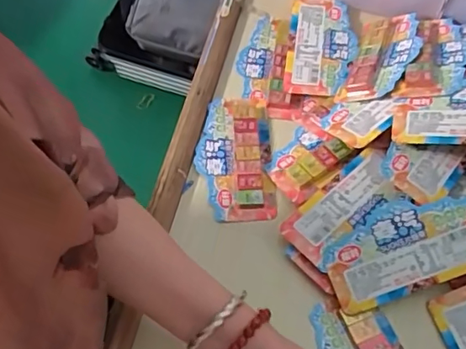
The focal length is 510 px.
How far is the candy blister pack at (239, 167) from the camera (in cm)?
53.9
